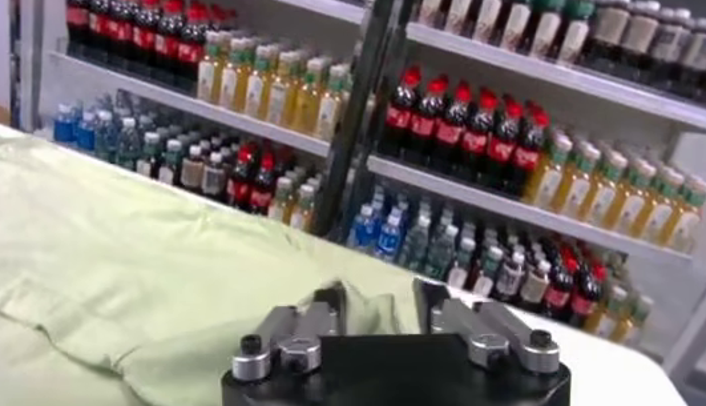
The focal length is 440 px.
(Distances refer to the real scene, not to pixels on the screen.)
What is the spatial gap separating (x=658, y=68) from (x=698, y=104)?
136 millimetres

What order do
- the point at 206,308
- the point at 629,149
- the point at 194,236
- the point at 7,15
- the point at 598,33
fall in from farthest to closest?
the point at 7,15 > the point at 629,149 > the point at 598,33 > the point at 194,236 > the point at 206,308

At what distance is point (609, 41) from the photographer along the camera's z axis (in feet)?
3.412

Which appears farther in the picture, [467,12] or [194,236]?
[467,12]

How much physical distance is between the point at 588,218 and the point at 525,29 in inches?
20.17

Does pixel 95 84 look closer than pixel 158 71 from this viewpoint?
No

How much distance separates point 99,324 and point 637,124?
1514 millimetres

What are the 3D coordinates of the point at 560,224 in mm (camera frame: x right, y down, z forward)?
(537, 55, 1116)

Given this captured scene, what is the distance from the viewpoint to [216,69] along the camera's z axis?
4.057 ft

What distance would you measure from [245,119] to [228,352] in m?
1.006

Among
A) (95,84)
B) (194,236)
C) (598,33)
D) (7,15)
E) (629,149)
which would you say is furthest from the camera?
(7,15)

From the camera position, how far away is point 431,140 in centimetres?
118.5

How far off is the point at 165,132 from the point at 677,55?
1.426 m

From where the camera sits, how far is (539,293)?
1179mm

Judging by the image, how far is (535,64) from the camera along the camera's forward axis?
1.060 meters

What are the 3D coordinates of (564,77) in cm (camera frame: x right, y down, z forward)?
(51.9, -30.6, 105.6)

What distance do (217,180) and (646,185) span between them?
3.819 ft

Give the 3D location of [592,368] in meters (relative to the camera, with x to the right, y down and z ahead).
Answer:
(0.234, 0.161, 0.420)

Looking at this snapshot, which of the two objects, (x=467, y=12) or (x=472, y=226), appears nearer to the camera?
(x=467, y=12)

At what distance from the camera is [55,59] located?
1.327m

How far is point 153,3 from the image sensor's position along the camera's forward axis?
4.118 feet

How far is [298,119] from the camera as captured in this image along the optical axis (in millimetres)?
1234

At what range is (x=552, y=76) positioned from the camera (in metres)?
1.062
